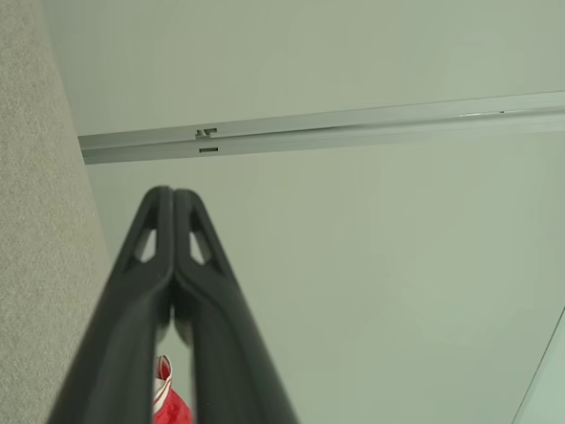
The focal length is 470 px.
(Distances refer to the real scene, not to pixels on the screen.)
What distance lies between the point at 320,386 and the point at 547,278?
0.523m

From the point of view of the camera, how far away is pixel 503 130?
890 millimetres

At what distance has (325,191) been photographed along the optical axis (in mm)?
899

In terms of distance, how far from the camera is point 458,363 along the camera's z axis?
3.968 feet

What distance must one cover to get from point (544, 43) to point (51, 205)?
806mm

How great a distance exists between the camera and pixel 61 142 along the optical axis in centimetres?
34.4

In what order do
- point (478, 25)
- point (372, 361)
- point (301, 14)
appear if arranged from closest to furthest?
point (301, 14) → point (478, 25) → point (372, 361)

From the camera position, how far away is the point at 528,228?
102.1 cm

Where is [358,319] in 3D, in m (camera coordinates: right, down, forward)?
(0.151, 0.225, 1.082)

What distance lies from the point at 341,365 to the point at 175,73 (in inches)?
30.43

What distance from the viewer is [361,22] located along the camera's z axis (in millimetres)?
742

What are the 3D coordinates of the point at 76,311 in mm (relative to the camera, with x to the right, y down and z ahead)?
(-162, 81, 352)

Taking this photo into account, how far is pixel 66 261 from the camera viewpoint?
338mm

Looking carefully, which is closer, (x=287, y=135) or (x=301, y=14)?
(x=301, y=14)

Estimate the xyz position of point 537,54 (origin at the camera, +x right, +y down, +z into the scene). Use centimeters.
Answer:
(39.2, -25.1, 83.1)

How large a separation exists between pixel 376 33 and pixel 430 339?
70.0 cm

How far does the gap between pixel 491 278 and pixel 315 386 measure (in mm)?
444

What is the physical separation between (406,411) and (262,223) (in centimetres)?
68.1

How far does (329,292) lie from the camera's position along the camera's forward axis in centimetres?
103.2

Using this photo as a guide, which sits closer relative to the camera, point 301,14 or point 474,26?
point 301,14

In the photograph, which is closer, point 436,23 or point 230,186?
point 436,23

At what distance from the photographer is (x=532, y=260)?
3.505 feet

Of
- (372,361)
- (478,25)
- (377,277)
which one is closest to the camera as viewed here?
(478,25)
